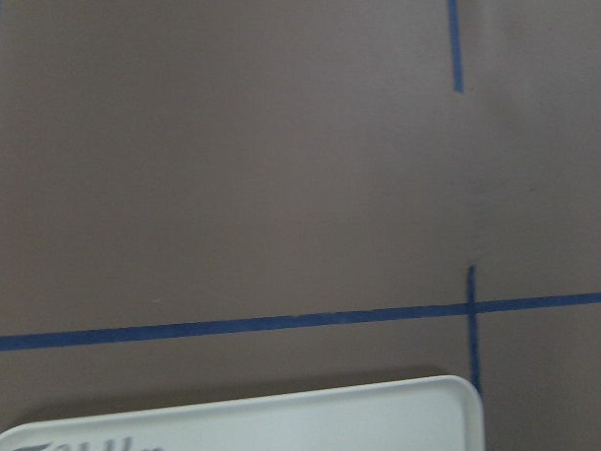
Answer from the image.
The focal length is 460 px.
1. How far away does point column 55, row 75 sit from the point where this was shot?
I'd estimate 35.0 cm.
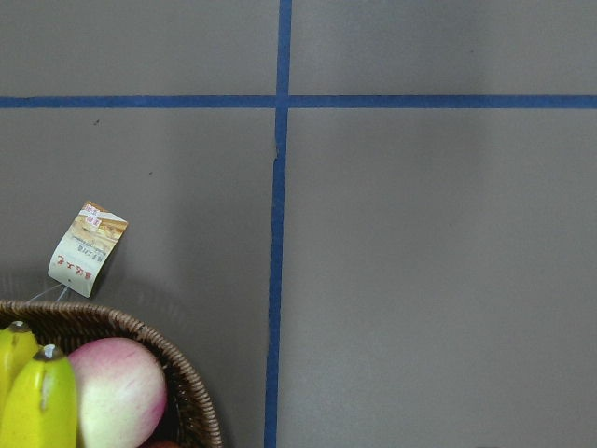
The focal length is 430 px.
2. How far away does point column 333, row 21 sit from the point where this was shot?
I'd estimate 34.6 cm.
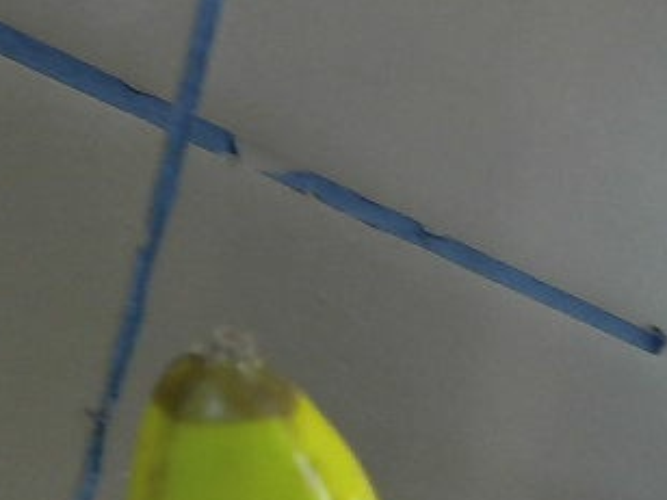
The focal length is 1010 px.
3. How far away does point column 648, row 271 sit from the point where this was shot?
I'd estimate 57.2 cm.
